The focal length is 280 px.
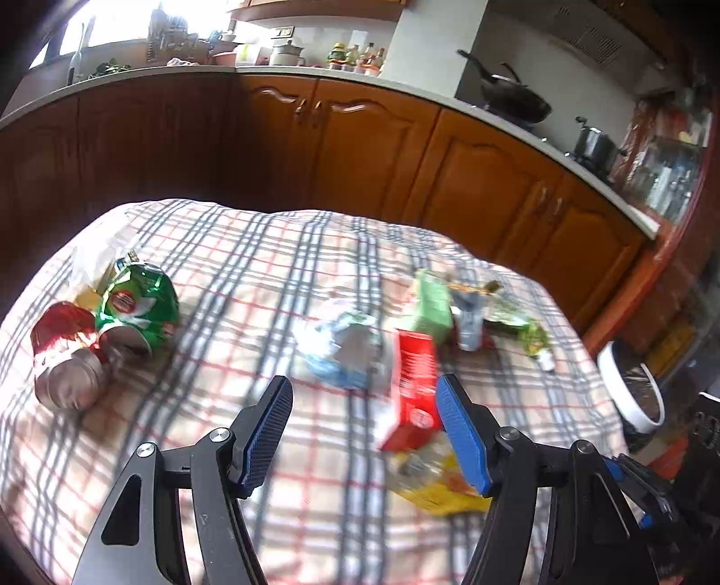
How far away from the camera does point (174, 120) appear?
2.336ft

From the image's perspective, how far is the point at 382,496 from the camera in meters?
0.17

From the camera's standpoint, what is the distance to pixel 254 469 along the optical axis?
67 mm

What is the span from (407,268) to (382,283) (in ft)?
0.20

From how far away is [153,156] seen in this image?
0.72m

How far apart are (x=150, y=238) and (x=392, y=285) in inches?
13.95

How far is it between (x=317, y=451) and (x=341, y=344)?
0.278 feet

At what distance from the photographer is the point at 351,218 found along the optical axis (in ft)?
2.02

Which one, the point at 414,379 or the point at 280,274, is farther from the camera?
the point at 280,274

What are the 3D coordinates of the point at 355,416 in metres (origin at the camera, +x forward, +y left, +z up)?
(0.220, 0.006, -0.092)

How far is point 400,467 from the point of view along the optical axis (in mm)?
191

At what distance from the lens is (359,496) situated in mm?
168

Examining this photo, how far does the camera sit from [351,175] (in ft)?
3.18

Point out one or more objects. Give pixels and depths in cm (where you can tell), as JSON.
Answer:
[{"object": "green box", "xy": [431, 306], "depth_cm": 27.6}, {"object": "crumpled white-blue wrapper", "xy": [341, 346], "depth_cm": 20.1}, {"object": "yellow wrapper", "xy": [436, 485], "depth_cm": 17.9}, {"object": "plaid-clothed table", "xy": [252, 269], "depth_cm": 31.8}, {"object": "dark liner", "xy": [635, 386]}, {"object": "red carton", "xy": [414, 386], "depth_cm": 20.0}]

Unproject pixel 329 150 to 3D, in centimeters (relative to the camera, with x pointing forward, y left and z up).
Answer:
(93.4, 12.8, 59.4)

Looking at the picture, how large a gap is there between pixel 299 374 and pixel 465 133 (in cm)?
90.1

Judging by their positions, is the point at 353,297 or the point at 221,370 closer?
the point at 221,370

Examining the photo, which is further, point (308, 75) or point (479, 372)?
point (308, 75)
